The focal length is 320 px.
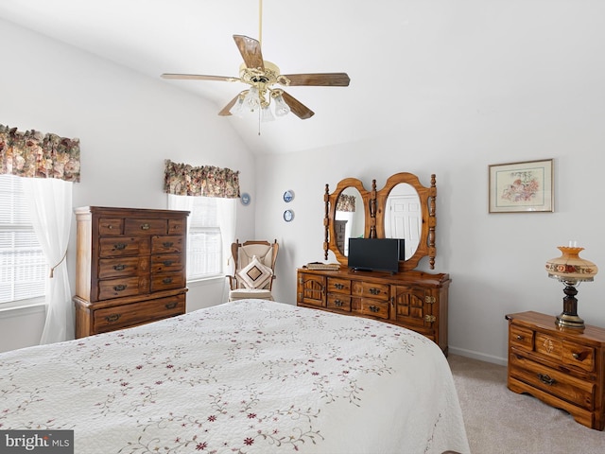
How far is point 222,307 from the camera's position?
2316 millimetres

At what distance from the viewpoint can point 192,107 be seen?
4227 millimetres

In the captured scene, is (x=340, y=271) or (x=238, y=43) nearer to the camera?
(x=238, y=43)

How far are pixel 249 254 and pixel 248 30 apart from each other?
9.53 ft

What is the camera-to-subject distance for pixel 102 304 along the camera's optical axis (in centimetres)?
291

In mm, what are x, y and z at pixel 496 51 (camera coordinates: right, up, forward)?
(1650, 1489, 2693)

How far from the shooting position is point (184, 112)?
13.6 feet

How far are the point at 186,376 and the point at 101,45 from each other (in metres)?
3.40

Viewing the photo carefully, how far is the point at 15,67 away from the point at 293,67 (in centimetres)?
249

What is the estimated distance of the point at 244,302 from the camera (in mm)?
2486

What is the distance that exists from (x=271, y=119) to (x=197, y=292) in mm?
3012

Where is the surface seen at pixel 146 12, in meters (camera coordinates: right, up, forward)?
(-1.30, 1.78, 2.63)

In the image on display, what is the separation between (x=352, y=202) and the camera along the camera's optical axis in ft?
13.6

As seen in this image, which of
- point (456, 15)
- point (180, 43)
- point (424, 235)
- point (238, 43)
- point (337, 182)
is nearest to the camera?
point (238, 43)

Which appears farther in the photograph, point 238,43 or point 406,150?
point 406,150

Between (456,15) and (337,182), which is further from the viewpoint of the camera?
(337,182)

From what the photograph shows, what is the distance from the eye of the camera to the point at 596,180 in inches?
109

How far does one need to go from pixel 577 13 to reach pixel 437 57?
958mm

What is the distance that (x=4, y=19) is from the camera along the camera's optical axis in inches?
107

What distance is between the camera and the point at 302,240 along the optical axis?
471cm

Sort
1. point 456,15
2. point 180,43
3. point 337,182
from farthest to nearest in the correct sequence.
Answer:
point 337,182, point 180,43, point 456,15

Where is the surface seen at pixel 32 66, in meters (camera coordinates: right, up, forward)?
(-2.46, 1.46, 2.89)

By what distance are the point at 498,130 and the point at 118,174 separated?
13.3 feet
